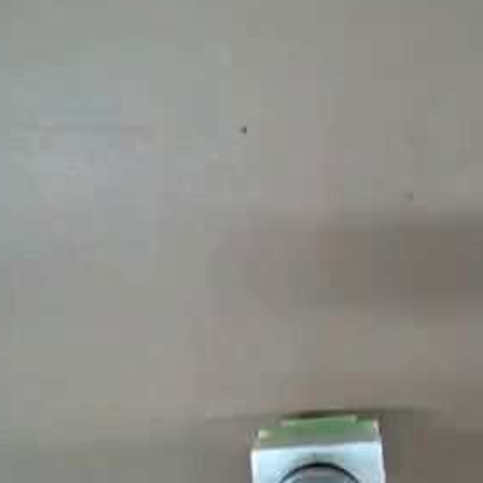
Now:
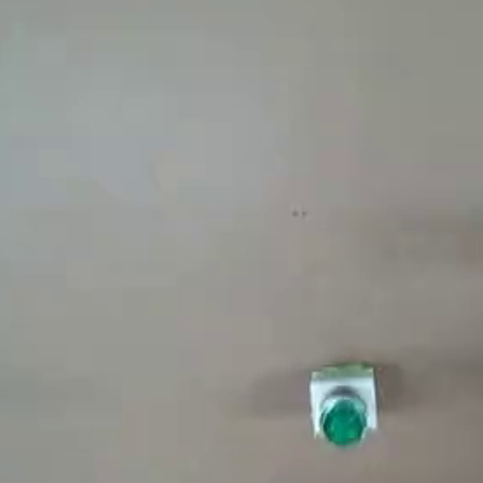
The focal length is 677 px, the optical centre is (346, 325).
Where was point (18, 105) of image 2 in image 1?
out of view
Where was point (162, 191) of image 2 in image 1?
out of view
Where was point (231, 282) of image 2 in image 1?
[106, 255]
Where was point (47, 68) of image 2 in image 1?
out of view
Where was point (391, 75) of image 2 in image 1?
out of view
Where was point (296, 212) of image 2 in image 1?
[228, 119]
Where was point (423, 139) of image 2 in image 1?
out of view
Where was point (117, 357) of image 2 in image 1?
out of view
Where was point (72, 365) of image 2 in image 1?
out of view
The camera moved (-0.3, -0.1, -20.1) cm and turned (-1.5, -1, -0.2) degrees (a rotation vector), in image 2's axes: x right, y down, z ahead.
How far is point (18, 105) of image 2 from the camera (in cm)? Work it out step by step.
Match in image 1: out of view, so can't triangulate
Estimated depth: about 39.7 cm
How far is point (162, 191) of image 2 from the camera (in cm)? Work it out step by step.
Match in image 1: out of view, so can't triangulate
Estimated depth: about 40.7 cm
